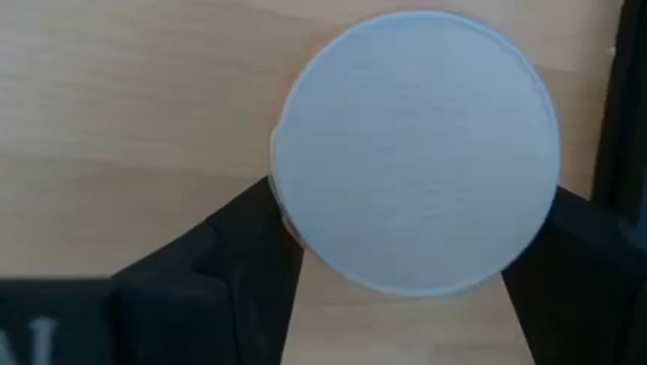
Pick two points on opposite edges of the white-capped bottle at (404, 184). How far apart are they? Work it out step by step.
Actual span ~ 4.4 cm
Edges: (362, 283), (474, 22)
Apparent span = sqrt((474 - 362)**2 + (283 - 22)**2) = 284 px
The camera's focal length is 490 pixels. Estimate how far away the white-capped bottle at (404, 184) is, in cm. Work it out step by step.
Depth = focal length * actual span / apparent span = 490 * 4.4 / 284 = 7.6 cm
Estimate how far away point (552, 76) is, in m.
0.160
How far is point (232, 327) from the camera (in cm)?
6.3
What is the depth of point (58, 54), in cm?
11.9
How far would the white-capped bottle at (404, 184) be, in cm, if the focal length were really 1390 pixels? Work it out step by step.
Depth = focal length * actual span / apparent span = 1390 * 4.4 / 284 = 21.5 cm
